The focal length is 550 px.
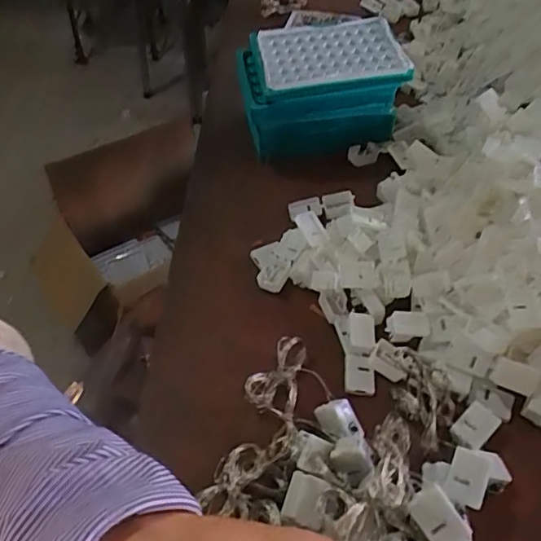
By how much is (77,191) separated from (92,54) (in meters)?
1.415

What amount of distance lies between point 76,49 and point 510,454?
2791mm

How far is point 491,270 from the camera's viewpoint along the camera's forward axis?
0.371m

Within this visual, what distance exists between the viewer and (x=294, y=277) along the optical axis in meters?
0.417

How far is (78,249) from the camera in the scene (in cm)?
131.7

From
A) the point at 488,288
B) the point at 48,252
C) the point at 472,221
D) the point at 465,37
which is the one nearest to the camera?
the point at 488,288

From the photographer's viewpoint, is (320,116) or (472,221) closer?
(472,221)

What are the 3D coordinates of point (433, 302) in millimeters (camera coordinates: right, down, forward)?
(112, 22, 380)

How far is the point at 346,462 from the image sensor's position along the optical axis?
30.4 cm

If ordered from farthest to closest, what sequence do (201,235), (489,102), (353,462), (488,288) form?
(489,102) → (201,235) → (488,288) → (353,462)

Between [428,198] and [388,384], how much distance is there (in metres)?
0.170

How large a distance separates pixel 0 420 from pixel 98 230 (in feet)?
4.209

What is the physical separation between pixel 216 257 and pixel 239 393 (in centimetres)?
13.7

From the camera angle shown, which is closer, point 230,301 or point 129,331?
point 230,301

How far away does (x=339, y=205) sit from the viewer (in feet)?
1.568

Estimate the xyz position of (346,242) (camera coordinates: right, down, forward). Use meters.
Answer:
(0.057, -0.021, 0.414)

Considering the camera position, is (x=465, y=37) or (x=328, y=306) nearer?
(x=328, y=306)

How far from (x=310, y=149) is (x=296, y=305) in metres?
0.196

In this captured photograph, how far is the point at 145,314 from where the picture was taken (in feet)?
3.189

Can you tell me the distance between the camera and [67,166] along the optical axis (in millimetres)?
1450

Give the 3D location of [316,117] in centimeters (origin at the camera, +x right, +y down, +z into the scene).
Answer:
(4.3, -14.2, 51.1)

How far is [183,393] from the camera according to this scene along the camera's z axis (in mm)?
353

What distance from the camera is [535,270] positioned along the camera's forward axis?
1.222 ft
